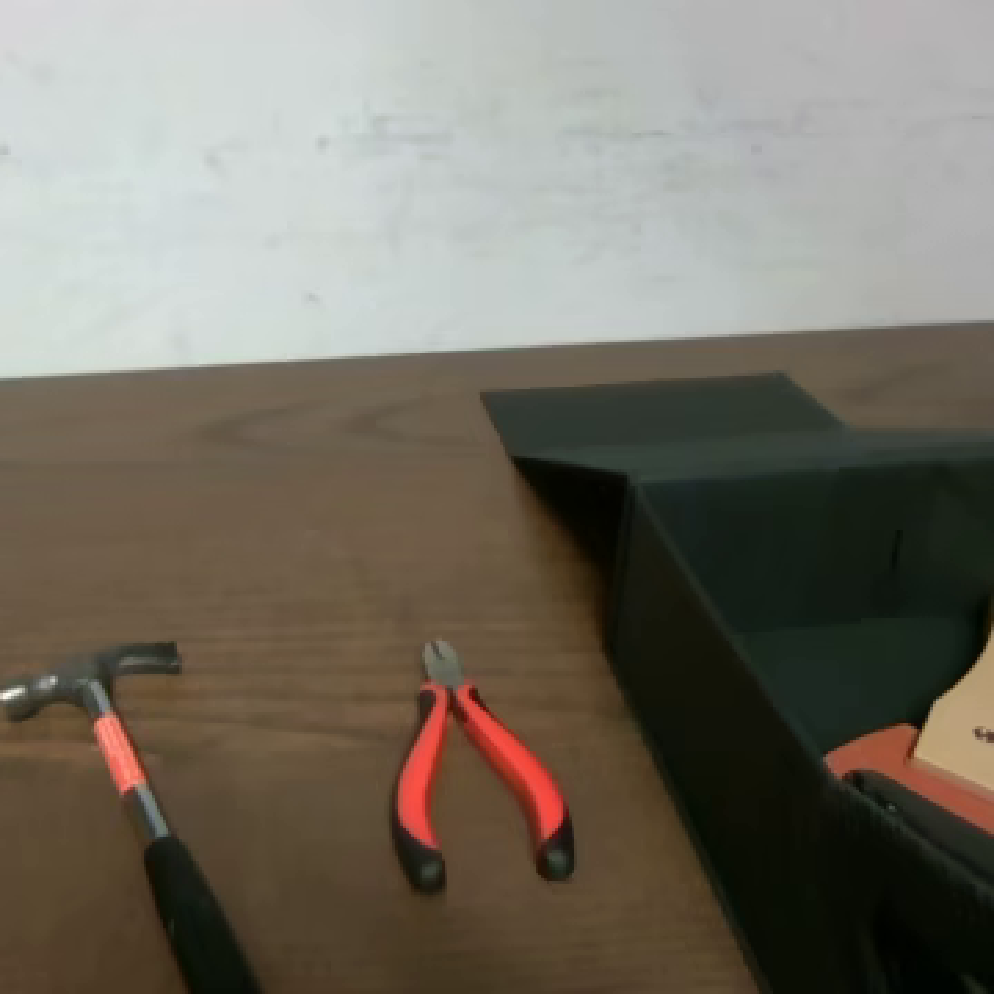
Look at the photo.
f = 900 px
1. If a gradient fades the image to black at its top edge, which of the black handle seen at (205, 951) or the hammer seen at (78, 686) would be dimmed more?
The hammer
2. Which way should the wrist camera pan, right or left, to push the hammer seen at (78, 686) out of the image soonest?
Right
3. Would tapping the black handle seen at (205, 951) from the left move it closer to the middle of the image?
Yes
